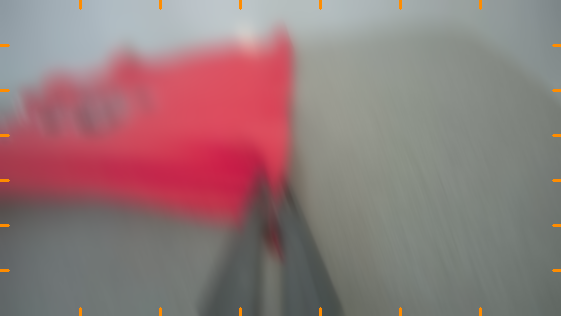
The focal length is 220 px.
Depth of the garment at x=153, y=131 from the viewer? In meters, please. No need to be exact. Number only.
0.20

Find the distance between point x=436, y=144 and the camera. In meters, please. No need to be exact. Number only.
0.16

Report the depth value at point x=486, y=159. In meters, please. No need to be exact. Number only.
0.15

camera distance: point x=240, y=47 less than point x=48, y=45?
Yes.

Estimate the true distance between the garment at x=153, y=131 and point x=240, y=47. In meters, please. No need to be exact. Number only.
0.20

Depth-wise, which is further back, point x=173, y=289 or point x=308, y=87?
point x=308, y=87

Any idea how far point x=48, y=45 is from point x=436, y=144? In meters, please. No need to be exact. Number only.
0.88

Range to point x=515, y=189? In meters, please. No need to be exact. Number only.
0.13

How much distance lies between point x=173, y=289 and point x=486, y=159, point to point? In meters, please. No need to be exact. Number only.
0.23

